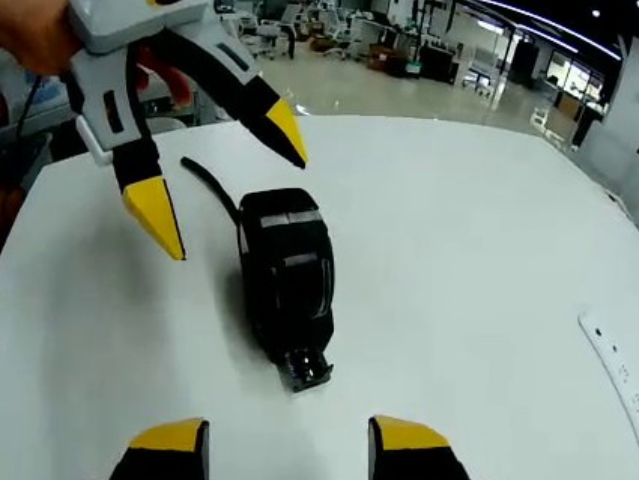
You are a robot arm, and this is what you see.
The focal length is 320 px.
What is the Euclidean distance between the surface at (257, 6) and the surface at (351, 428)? 243.6 inches.
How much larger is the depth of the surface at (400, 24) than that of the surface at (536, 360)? 160.7 inches.
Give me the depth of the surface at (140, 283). 8.5 inches.
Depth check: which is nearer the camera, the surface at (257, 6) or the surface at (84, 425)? The surface at (84, 425).
